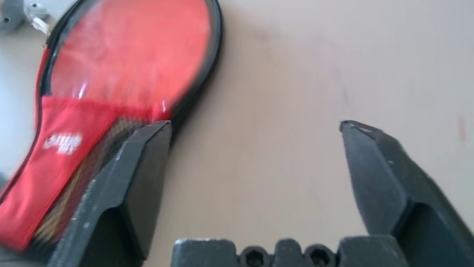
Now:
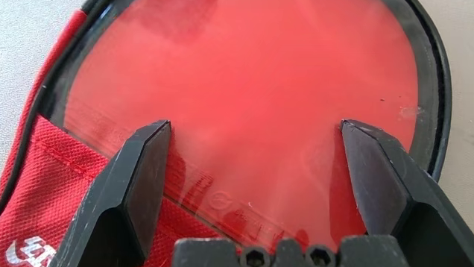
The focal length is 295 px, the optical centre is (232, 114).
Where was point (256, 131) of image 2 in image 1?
[151, 65]
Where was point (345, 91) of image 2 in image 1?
[188, 33]
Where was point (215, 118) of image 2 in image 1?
[132, 68]
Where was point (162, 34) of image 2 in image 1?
[100, 44]
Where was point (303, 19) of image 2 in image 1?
[163, 11]
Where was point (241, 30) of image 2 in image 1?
[135, 27]
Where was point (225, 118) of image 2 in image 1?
[136, 66]
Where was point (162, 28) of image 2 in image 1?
[99, 42]
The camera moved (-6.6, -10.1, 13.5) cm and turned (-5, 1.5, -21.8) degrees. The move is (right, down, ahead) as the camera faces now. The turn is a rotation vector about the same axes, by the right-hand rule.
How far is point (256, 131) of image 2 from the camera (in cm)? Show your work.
Same point in image 1: (151, 65)
Lens distortion: small
With the camera's turn undone = (151, 65) rotated by (5, -1.5, 21.8) degrees = (171, 9)
Disparity in y = 9 − 131 = -122 px
Pixels from centre = 9 − 114 = -105 px
Depth = (focal length × move down − pixels from centre × move ahead) / disparity = (295 × (-10.1) − (-105) × 13.5) / (-122) = (-2979.5 − (-1417.5)) / (-122) = -1562 / (-122) = 12.8 cm
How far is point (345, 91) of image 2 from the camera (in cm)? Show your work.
Same point in image 1: (188, 33)
Lens distortion: small
With the camera's turn undone = (188, 33) rotated by (5, -1.5, 21.8) degrees = (218, -8)
Disparity in x = 218 − 345 = -127 px
Pixels from centre = 218 − 232 = -14 px
Depth = (focal length × move right − pixels from centre × move ahead) / disparity = (295 × (-6.6) − (-14) × 13.5) / (-127) = (-1947 − (-189)) / (-127) = -1758 / (-127) = 13.8 cm
